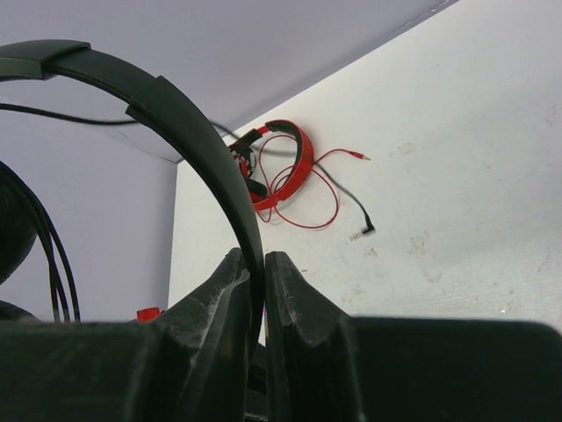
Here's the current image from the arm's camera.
Q1. please estimate depth for the surface at [109, 253]
Give it in inches.
A1. The camera is 32.3 in from the surface at [109, 253].

Q2. Give me the depth of the surface at [45, 159]. Give it in inches.
A2. It's roughly 30.2 in from the lens.

Q3. Compute the norm of the vector from the surface at [439, 125] to the surface at [429, 90]. Give it in inches.
A3. Straight line: 2.5 in.

